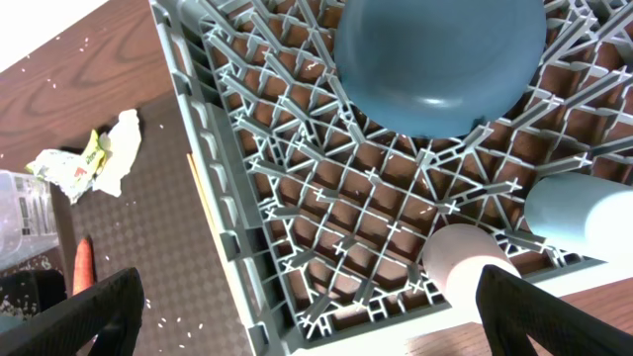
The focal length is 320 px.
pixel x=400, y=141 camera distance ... 36.9 centimeters
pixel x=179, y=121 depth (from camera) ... 46.1 centimeters
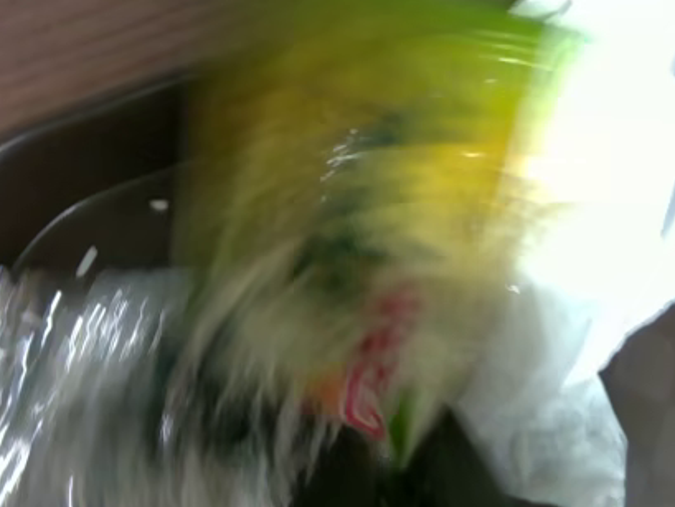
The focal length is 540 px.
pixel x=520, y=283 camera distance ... 10.4 centimeters
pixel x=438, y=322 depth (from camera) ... 10.0 centimeters
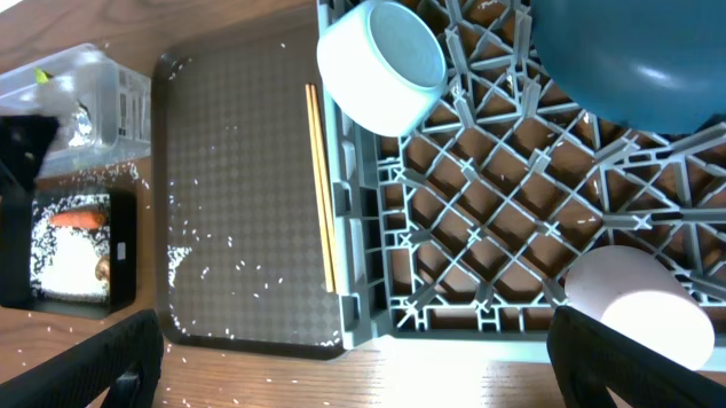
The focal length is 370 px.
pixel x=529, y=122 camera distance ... 34.4 centimeters
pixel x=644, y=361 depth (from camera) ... 6.8 centimeters
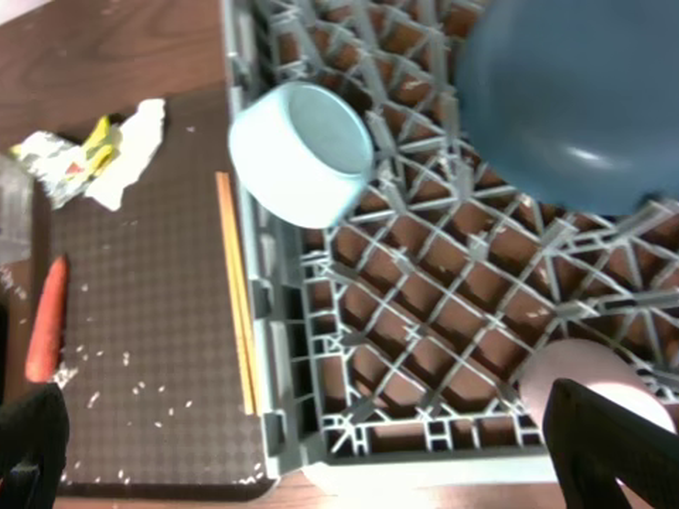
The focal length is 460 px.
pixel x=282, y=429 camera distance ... 33.2 centimeters
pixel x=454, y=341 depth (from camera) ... 38.2 centimeters
